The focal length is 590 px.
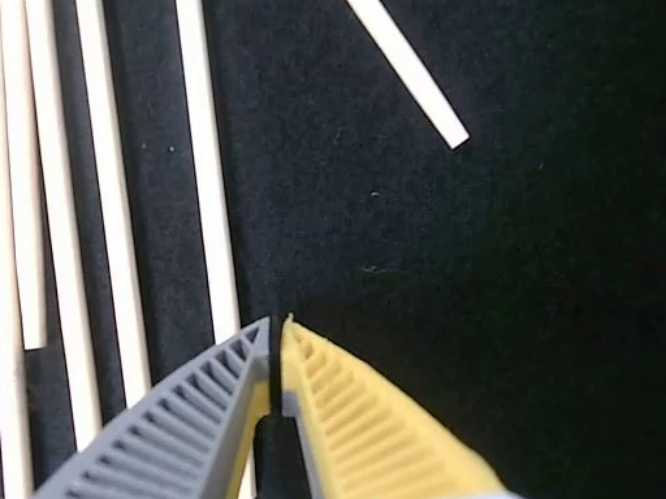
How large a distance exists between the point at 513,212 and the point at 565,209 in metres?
0.01

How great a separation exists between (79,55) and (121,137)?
2.3 centimetres

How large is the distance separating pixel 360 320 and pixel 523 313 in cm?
3.7

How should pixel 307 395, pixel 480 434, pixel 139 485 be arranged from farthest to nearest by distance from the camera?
pixel 480 434 → pixel 307 395 → pixel 139 485

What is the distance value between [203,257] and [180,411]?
0.05 metres

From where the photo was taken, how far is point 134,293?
14.3 centimetres

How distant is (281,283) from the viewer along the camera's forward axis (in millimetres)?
142

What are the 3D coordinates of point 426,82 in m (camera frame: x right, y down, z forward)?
(0.022, -0.040, 0.142)

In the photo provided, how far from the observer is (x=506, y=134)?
0.462 ft

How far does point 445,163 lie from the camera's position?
141 millimetres

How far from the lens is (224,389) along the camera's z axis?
10.7 cm

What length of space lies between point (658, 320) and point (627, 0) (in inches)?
2.92

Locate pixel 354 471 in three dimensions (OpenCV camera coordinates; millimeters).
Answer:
(3, 32, 86)

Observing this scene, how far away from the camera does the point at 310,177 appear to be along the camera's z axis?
14.2 cm

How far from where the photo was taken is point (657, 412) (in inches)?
5.43

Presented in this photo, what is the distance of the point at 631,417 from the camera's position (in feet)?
0.45

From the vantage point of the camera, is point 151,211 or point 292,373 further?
point 151,211

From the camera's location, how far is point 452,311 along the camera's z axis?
14.0cm

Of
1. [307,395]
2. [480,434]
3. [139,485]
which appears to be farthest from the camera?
[480,434]

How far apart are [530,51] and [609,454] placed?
9.4 cm

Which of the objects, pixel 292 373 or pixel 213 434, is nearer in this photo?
pixel 213 434

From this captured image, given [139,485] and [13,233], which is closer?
[139,485]

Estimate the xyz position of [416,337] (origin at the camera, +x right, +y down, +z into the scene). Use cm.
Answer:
(2.0, 2.1, 14.0)
